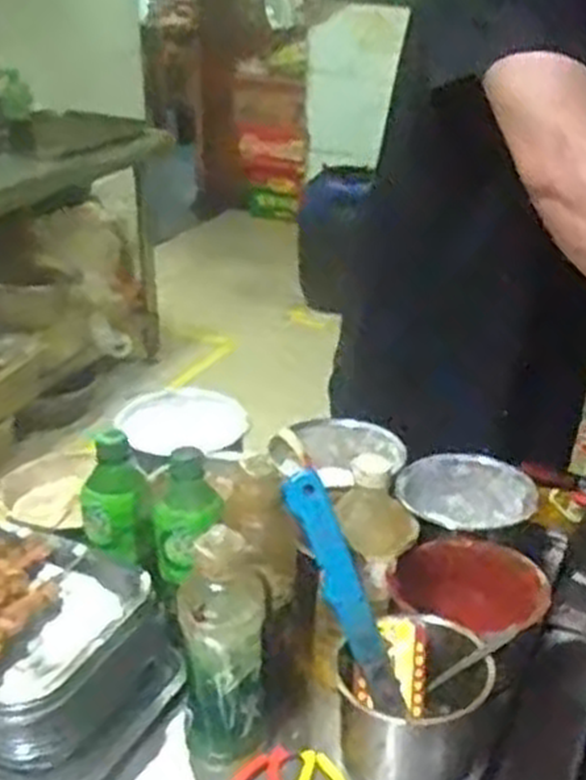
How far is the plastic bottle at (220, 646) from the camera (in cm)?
76.3
